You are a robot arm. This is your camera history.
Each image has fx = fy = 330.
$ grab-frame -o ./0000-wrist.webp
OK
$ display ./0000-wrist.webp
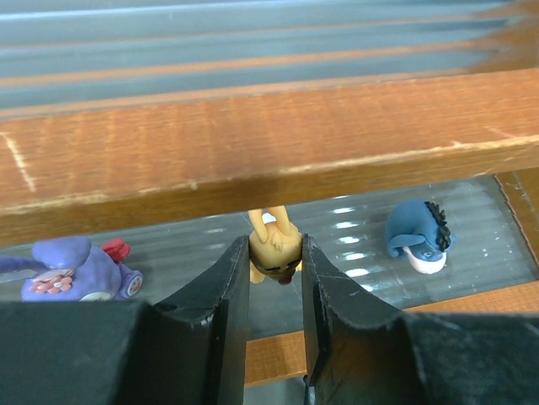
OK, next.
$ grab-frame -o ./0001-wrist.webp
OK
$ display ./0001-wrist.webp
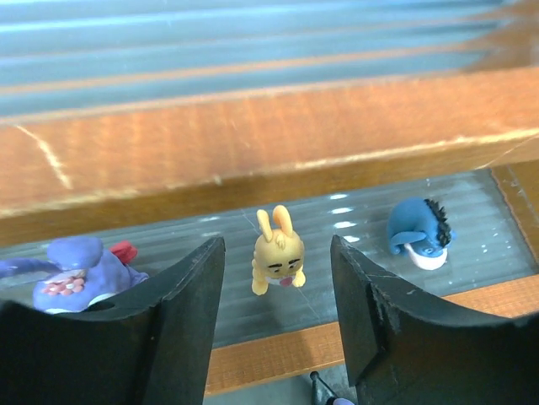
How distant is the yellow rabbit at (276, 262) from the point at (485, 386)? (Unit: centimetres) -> 10.7
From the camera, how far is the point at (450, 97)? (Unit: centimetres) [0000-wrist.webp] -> 6.1
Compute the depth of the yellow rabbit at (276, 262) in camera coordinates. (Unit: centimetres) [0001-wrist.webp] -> 14.8
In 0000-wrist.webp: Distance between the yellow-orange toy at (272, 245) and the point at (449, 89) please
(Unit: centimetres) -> 8.7
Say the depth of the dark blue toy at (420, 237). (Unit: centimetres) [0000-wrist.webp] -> 16.6
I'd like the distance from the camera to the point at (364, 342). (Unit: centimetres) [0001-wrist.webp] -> 9.2
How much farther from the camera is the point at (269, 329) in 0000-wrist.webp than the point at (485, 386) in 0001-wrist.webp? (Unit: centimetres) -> 14.2
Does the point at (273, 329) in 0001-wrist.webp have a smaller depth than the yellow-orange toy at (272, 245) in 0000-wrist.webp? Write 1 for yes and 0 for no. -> 0
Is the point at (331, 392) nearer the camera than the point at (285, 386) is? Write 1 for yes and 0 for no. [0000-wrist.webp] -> 1
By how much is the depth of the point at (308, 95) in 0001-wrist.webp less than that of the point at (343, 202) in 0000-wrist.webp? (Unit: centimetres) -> 16.1
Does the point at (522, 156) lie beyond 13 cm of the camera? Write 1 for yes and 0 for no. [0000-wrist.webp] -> 0
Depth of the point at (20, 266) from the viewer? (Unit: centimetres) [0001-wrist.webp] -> 10.3
